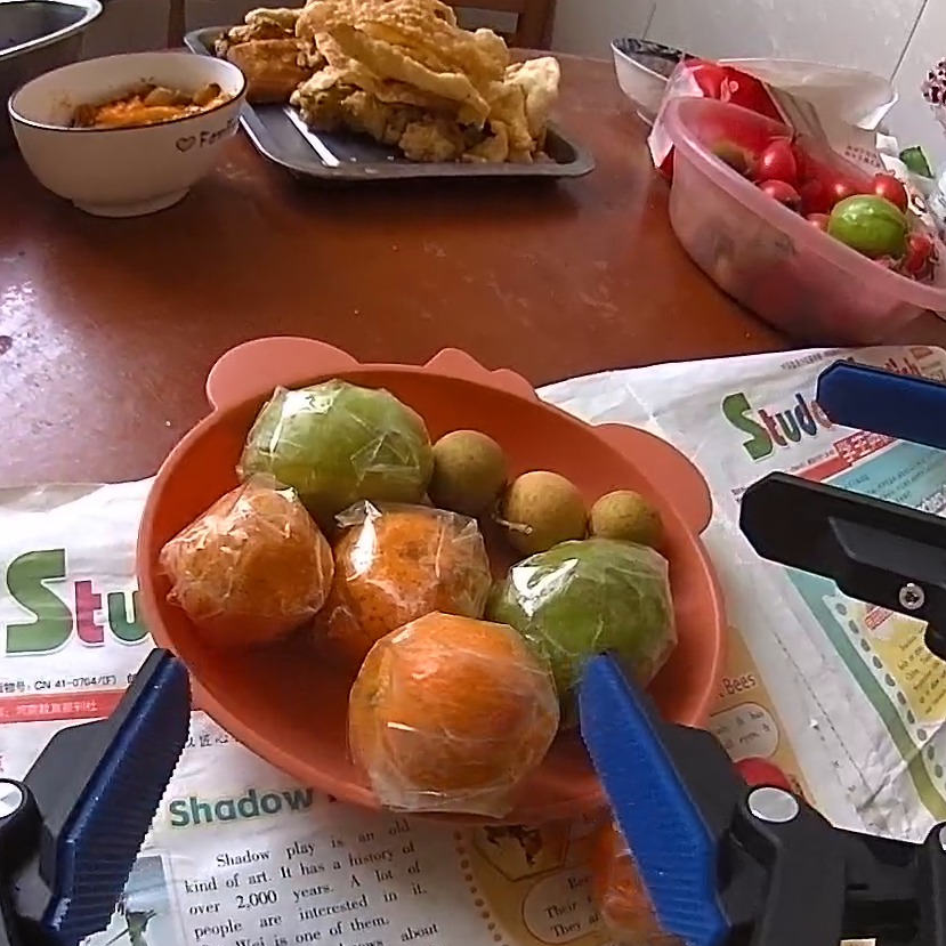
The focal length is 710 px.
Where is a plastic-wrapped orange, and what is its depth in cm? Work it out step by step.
Location: (252, 568)
Opposite edges: (193, 621), (311, 518)
Size in the image = √((311 - 193)² + (621 - 518)²) = 157 px
True size ≈ 3.5 cm
Depth = focal length × true size / size in the image = 710 × 3.5 / 157 = 15.8 cm
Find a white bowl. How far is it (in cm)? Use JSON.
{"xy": [112, 171], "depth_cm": 26.3}
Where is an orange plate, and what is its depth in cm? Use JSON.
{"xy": [277, 697], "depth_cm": 16.1}
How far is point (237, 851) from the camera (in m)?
0.146
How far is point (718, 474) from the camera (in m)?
0.252
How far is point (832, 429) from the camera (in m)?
0.282
